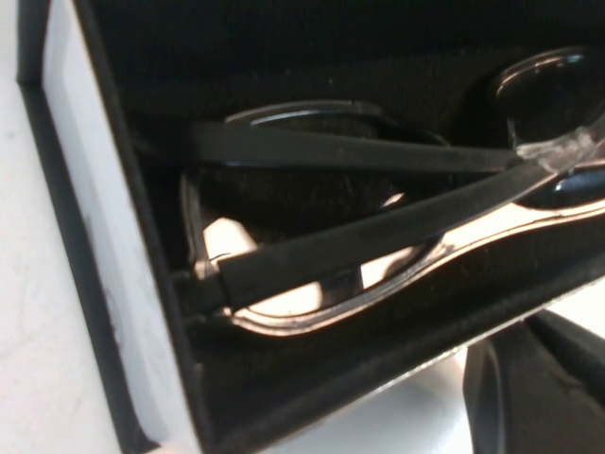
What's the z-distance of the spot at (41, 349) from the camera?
12.7 centimeters

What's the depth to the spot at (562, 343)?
9.6 centimeters

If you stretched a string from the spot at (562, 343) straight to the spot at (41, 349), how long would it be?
10.6 centimeters

